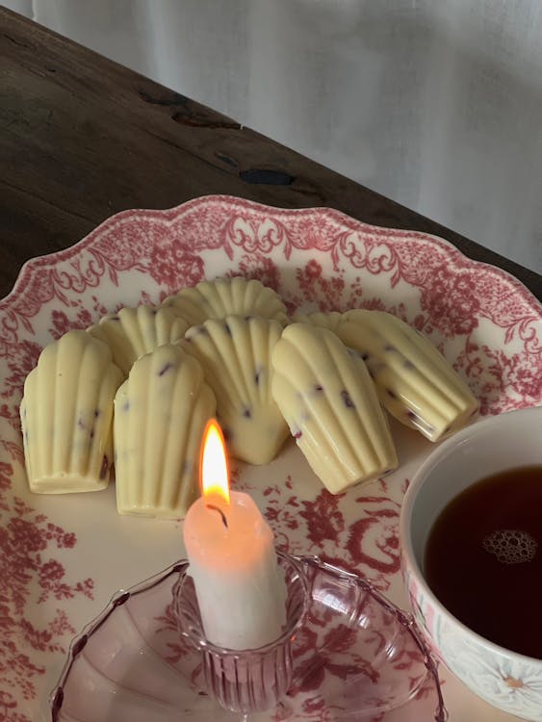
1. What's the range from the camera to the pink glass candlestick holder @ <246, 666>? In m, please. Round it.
about 0.37 m
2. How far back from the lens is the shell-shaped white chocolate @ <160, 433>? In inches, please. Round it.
about 17 in
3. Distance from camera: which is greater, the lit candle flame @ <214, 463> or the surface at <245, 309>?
the surface at <245, 309>
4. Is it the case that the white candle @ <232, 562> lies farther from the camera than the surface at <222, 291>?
no
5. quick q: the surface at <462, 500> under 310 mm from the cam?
no
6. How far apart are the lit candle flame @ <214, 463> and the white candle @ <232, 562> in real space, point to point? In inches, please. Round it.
about 1 in
